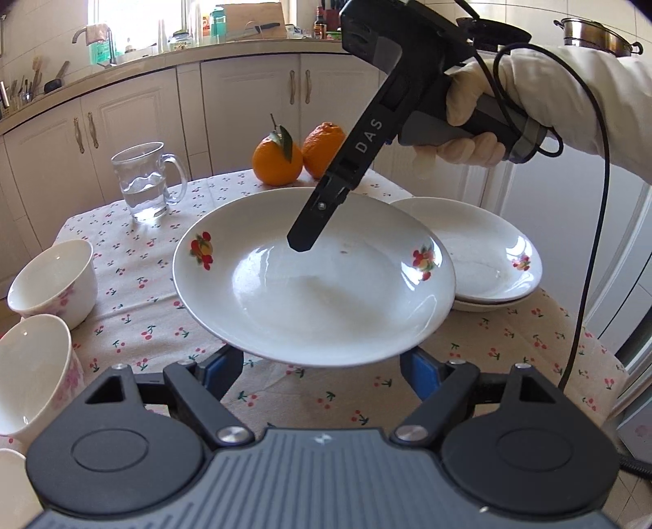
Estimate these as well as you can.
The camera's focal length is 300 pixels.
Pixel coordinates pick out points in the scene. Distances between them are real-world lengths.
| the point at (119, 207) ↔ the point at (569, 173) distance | 101.2 centimetres. |
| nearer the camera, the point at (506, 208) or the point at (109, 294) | The point at (109, 294). |
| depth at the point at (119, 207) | 40.9 centimetres. |
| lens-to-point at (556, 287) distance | 71.6 centimetres. |
